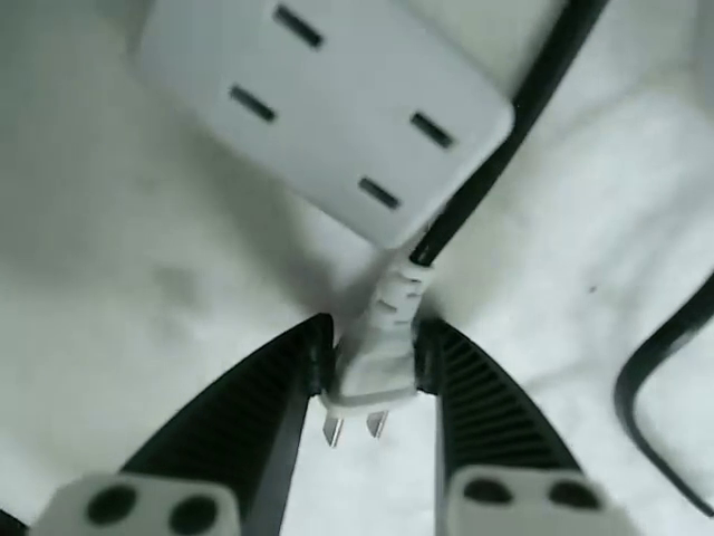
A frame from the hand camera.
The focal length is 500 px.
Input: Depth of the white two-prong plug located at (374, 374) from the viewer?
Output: About 11.8 centimeters from the camera.
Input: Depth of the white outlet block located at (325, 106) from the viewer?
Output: About 7.7 centimeters from the camera.
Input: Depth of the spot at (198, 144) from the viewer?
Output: About 9.1 centimeters from the camera.
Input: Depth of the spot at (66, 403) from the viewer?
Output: About 14.7 centimeters from the camera.
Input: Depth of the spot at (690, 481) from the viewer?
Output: About 13.9 centimeters from the camera.
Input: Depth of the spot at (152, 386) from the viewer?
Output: About 13.7 centimeters from the camera.
